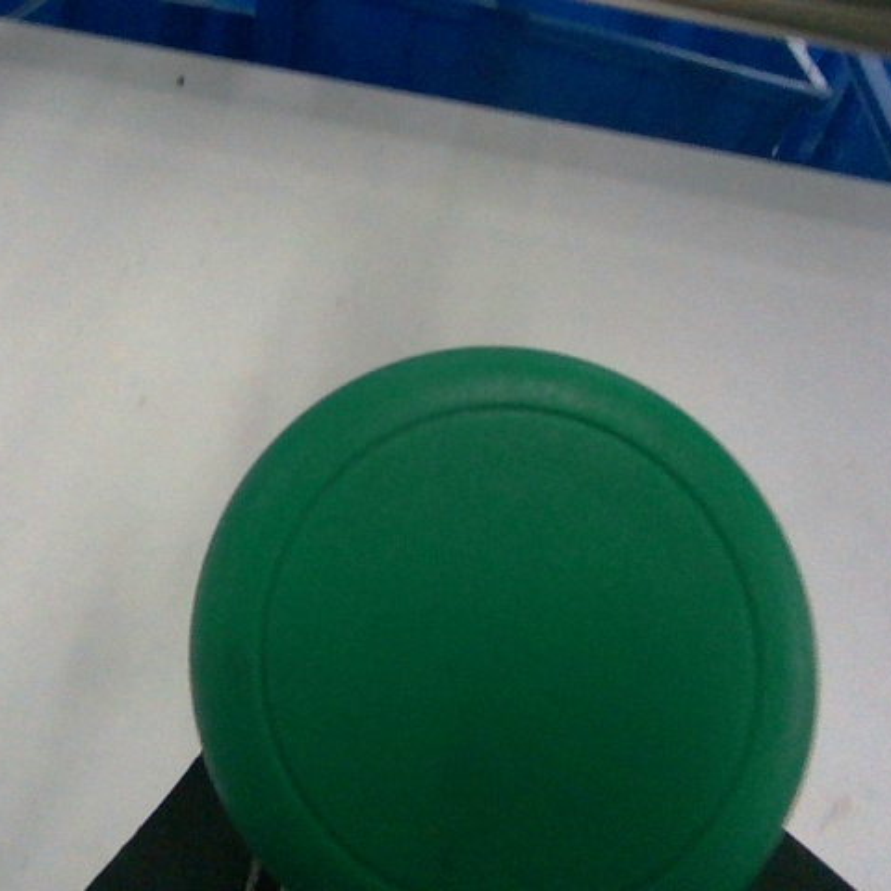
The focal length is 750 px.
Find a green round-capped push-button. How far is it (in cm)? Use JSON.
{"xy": [503, 622], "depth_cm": 6.6}
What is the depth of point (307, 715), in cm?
6.5
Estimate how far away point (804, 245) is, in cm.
35.3
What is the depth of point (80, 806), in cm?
21.1
